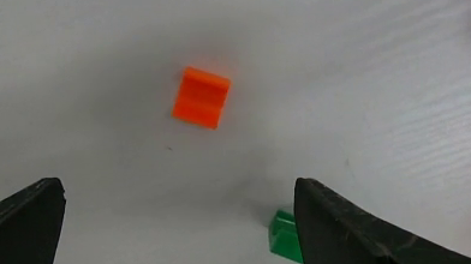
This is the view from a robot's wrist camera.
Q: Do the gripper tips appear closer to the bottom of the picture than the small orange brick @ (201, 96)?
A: yes
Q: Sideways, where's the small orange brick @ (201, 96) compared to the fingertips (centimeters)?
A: 0.9 to the right
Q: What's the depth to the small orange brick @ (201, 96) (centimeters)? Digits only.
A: 15.8
